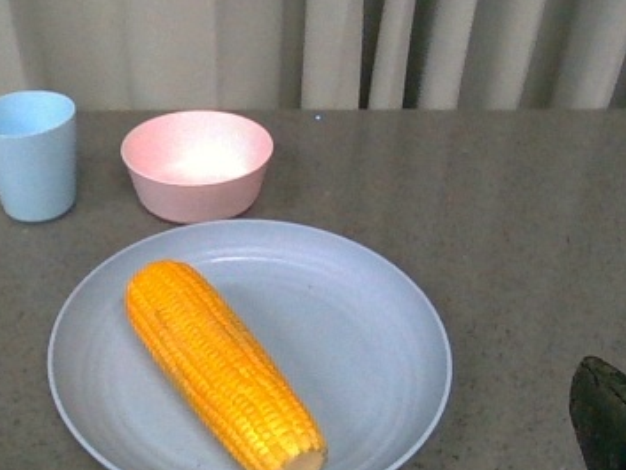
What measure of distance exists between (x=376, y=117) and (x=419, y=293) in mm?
320

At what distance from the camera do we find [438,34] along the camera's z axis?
68.4 centimetres

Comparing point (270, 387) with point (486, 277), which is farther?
point (486, 277)

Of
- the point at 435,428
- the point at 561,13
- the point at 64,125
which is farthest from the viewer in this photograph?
the point at 561,13

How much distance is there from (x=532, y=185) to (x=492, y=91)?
0.160 meters

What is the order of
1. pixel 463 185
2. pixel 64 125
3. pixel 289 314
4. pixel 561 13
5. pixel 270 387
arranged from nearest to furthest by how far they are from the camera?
1. pixel 270 387
2. pixel 289 314
3. pixel 64 125
4. pixel 463 185
5. pixel 561 13

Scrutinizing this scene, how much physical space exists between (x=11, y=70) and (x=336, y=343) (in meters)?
0.438

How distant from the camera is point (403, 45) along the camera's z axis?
685mm

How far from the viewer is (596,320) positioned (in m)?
0.482

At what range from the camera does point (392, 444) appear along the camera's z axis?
0.369 m

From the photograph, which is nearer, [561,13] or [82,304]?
[82,304]

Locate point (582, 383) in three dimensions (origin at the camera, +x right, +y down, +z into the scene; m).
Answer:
(0.037, 0.021, 0.104)

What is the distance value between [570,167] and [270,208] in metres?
0.276

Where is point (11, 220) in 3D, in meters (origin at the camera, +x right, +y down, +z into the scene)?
(-0.236, -0.011, 0.529)

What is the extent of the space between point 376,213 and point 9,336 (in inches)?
11.42

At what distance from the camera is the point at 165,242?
18.66 inches

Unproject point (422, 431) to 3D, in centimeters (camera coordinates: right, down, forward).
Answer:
(5.3, 9.7, 35.9)

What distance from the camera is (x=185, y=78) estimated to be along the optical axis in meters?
0.682

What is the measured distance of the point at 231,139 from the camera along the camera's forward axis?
1.927ft

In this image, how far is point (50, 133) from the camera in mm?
481

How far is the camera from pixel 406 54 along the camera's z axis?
0.698 meters

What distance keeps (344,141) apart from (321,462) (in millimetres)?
380
